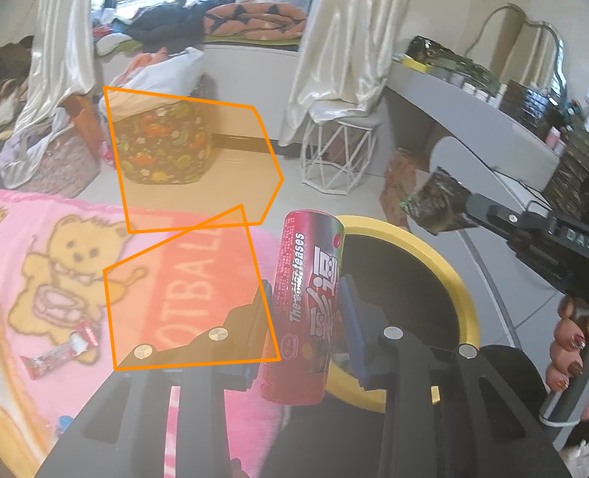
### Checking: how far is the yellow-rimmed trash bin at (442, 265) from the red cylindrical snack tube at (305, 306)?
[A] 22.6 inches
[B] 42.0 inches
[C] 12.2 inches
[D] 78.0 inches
C

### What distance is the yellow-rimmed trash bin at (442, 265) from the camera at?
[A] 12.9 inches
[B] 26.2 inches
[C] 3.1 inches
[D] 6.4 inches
A

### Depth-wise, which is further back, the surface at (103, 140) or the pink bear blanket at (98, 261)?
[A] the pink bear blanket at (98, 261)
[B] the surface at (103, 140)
B

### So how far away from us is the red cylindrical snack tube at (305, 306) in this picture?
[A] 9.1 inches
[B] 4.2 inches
B

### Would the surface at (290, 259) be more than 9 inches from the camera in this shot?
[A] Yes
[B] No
B

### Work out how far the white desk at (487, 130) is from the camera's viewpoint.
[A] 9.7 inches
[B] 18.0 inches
B

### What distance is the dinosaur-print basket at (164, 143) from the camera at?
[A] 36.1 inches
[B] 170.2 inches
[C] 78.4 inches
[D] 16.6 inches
A

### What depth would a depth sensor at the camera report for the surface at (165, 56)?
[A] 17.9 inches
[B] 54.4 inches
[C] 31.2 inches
C

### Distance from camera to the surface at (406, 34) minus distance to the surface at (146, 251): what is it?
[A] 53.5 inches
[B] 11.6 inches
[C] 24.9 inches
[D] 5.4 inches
C

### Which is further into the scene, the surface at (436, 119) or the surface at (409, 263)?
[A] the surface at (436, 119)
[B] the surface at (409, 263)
A

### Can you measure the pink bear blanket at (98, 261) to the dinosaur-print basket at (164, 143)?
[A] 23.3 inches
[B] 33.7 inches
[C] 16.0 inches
B

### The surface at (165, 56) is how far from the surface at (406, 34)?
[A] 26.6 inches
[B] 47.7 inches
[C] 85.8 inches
B

